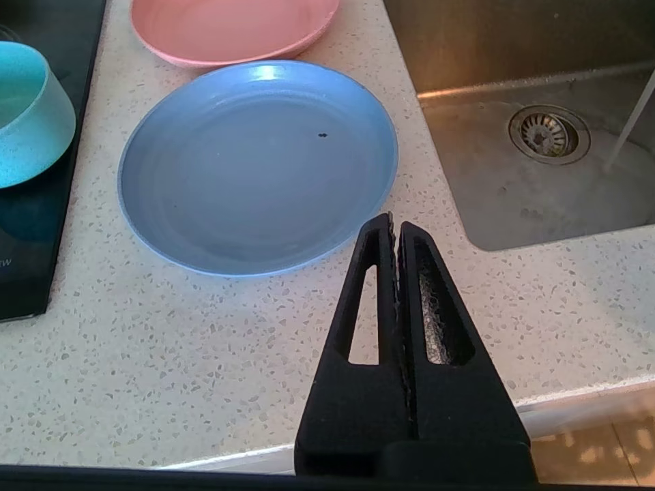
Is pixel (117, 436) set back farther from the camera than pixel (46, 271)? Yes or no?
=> No
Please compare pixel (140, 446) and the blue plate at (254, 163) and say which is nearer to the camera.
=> pixel (140, 446)
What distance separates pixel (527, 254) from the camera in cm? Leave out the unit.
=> 29.9
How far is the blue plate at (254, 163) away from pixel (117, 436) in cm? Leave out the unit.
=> 20.9
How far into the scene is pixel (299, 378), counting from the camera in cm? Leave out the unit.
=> 26.8
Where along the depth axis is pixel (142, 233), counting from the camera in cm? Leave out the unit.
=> 29.7
